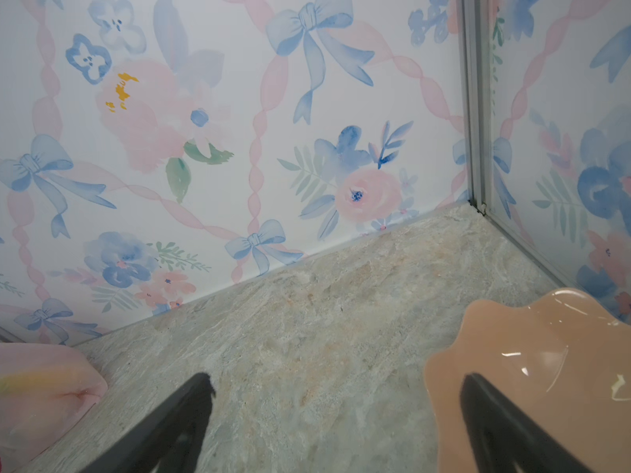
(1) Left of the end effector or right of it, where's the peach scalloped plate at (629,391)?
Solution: right
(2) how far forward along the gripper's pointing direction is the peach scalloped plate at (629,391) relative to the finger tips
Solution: approximately 10.6 cm
